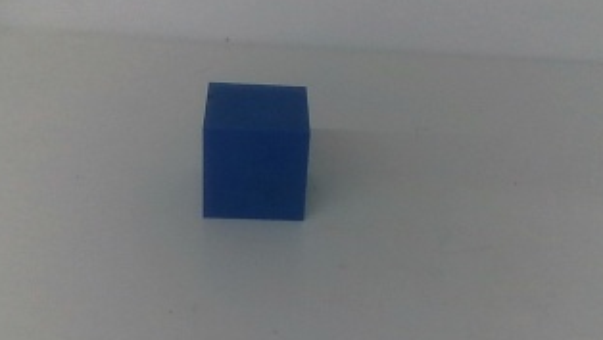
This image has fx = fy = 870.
Q: Give the range difference of pixel x=438, y=145 relative to the blue cube located at x=256, y=152.
Options: 17 centimeters | 11 centimeters
A: 11 centimeters
Q: Along the viewing direction, how far away is pixel x=406, y=331?
Options: 18 centimeters | 37 centimeters
A: 37 centimeters
Q: Which is closer: pixel x=64, y=97, pixel x=162, y=170?
Options: pixel x=162, y=170 | pixel x=64, y=97
A: pixel x=162, y=170
Q: The blue cube located at x=256, y=152 from pixel x=390, y=170, distance?
Options: 10 centimeters | 7 centimeters
A: 10 centimeters
Q: Compute the depth of pixel x=390, y=170 in camera coordinates.
Options: 49 centimeters | 92 centimeters
A: 49 centimeters
Q: For the log: distance between pixel x=64, y=97 and pixel x=406, y=331?
Options: 61 centimeters | 29 centimeters | 14 centimeters
A: 29 centimeters
Q: Camera distance of pixel x=281, y=43?
Options: 30 centimeters | 64 centimeters
A: 64 centimeters
Q: Find out if pixel x=300, y=4 is farther than 100 centimeters from the camera
Options: No | Yes
A: No
